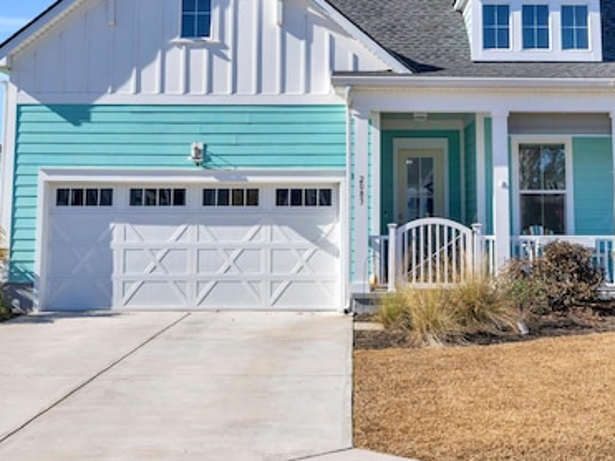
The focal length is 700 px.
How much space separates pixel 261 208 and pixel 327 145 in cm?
166

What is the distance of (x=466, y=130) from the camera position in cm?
1399

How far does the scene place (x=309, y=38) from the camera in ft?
42.2

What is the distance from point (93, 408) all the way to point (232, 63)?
7.95 meters

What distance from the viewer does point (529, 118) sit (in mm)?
12715

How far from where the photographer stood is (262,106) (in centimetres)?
1293

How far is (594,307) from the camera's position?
11133mm

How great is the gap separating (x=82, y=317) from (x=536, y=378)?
26.7 feet

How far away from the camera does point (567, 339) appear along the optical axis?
9.14 m

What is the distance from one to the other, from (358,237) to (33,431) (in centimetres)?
709

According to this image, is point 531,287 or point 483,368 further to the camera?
point 531,287

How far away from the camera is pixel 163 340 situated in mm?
10005

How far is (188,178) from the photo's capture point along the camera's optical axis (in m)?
12.9

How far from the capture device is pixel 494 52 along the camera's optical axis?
43.1 feet

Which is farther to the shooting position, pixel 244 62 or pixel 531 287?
pixel 244 62

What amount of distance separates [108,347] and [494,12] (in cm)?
920

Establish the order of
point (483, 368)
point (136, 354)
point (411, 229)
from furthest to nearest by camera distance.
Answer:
point (411, 229) → point (136, 354) → point (483, 368)

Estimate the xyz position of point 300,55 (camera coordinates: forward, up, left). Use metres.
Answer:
(12.88, 3.18, 0.10)

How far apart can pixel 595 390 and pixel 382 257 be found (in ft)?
19.2

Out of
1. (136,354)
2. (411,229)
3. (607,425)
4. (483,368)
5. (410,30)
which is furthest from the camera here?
(410,30)

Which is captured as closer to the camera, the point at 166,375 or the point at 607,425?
the point at 607,425

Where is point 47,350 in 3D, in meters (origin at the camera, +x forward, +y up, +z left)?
(9.46, -1.54, 3.30)

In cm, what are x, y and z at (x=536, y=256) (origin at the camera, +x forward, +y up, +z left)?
(1130, -43, -380)
